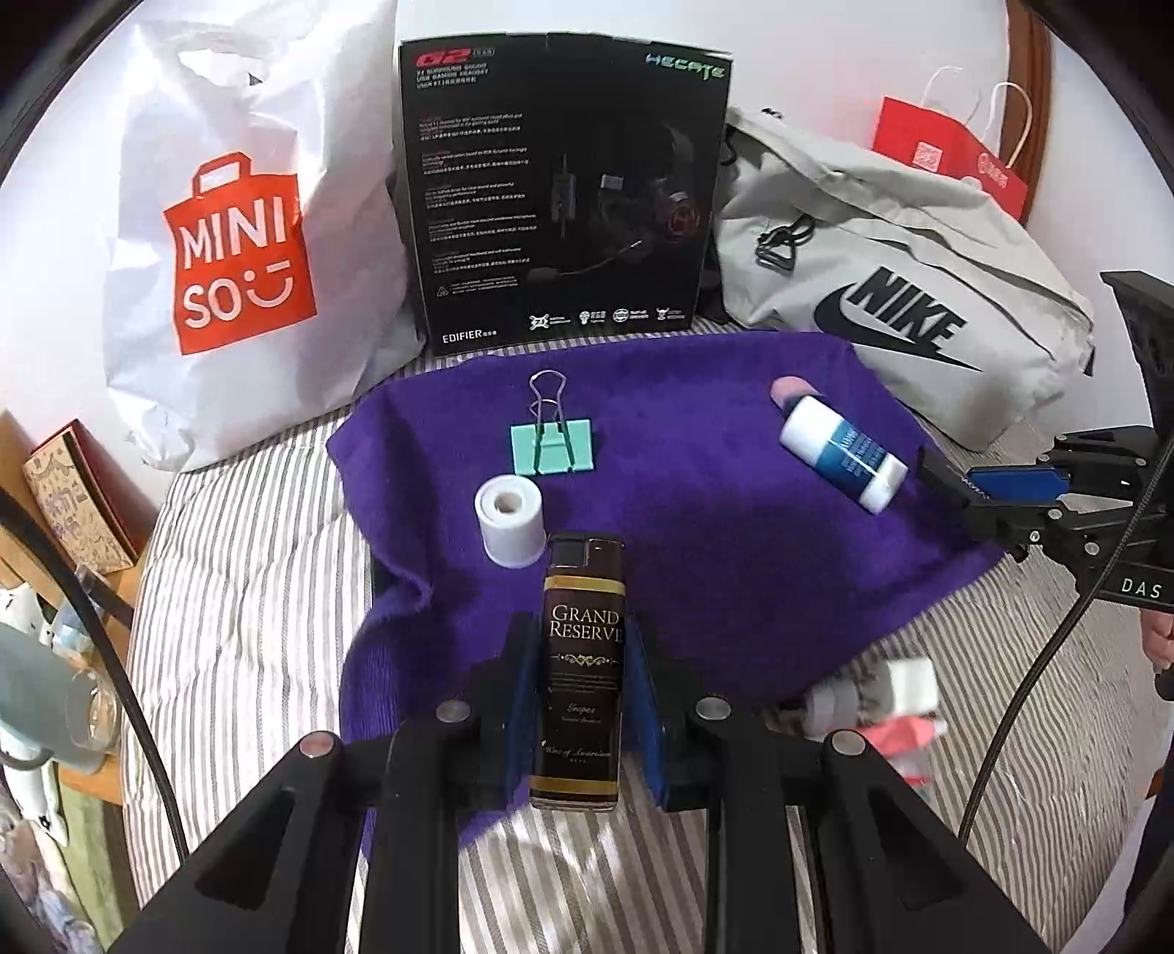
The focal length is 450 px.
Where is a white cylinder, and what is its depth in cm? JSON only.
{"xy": [509, 521], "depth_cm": 18.5}
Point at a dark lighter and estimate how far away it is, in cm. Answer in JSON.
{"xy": [582, 674], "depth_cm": 10.8}
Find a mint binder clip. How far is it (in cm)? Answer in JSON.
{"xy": [551, 444], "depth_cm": 23.2}
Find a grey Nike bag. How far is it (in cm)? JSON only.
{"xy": [894, 293], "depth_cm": 24.5}
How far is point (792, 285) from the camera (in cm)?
29.1
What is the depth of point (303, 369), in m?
0.220
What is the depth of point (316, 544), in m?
0.213
